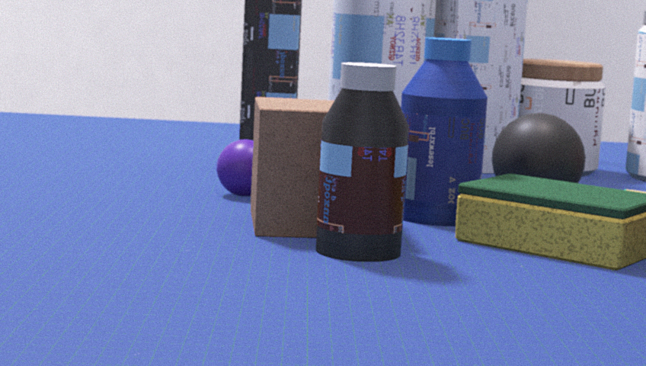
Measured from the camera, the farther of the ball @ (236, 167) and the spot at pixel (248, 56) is the spot at pixel (248, 56).
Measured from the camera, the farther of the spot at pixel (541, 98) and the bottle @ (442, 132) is the spot at pixel (541, 98).
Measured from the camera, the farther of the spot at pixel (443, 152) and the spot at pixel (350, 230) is the spot at pixel (443, 152).
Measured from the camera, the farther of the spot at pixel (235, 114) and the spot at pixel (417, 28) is the spot at pixel (235, 114).
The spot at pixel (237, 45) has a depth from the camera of 386.5 cm.
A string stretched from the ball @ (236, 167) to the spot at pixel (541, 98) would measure 31.4 cm.
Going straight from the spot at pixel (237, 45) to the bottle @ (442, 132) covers 321.0 cm.
